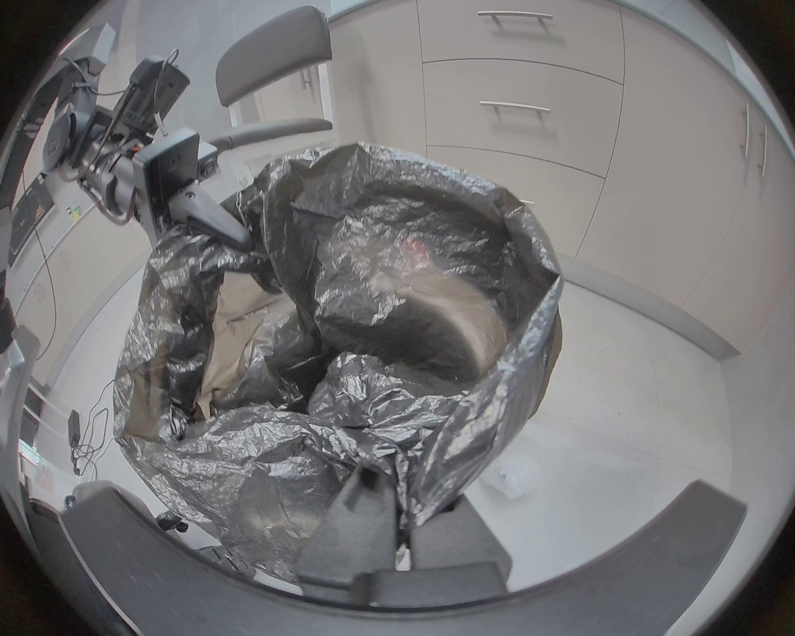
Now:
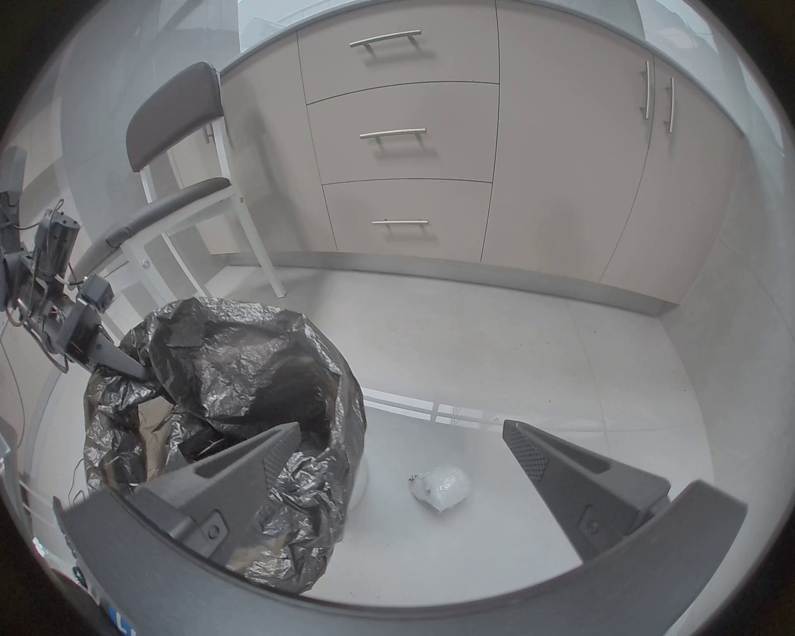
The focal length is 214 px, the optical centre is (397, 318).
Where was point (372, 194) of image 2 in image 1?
[480, 164]
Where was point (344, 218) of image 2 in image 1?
hidden
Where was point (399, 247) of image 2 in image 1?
hidden
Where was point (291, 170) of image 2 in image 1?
[394, 126]
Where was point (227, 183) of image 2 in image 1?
[329, 126]
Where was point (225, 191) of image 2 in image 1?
[326, 134]
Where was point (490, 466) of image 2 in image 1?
[556, 464]
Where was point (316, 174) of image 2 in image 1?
[422, 134]
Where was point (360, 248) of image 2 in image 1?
hidden
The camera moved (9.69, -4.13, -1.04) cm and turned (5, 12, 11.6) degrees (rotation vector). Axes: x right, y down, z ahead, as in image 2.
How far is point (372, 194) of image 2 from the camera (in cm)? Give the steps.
Match in image 1: (480, 164)
Lens distortion: too large to triangulate
Estimated depth ≈ 51.7 cm
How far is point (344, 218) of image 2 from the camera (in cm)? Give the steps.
Match in image 1: hidden, so can't triangulate
Estimated depth ≈ 58.8 cm
